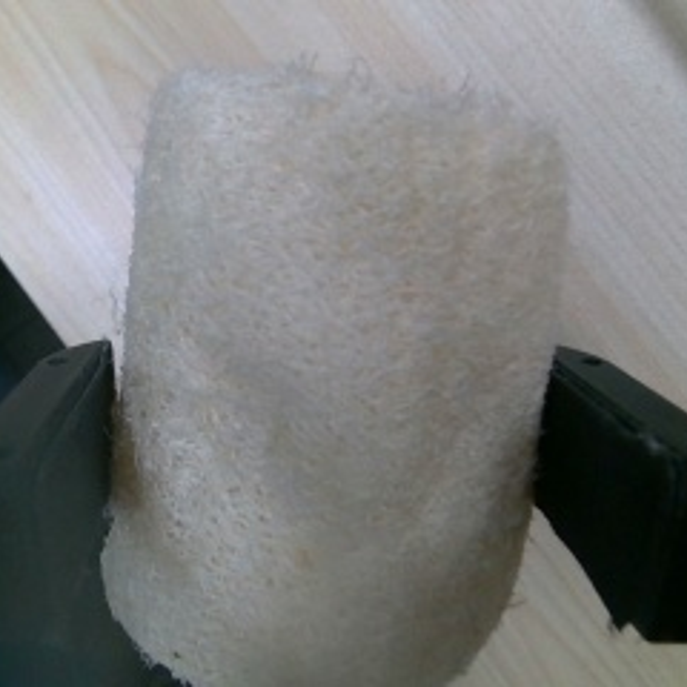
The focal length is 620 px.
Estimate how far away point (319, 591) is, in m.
0.077
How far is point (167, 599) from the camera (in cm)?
8.3
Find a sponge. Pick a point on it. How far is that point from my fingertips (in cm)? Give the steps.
Where the fingertips would meet: pixel (308, 379), depth ~ 11.2 cm
Sponge: pixel (342, 287), depth ~ 6.9 cm
Ahead = object depth - fingertip depth = 6.9 - 11.2 = -4.3 cm
Right of the fingertips ~ 0.0 cm
Down from the fingertips ~ -1.3 cm
Straight-line distance = sqrt(ahead**2 + right**2 + down**2) = sqrt((-4.3)**2 + 0.0**2 + (-1.3)**2) = 4.5 cm
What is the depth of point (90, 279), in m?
0.197
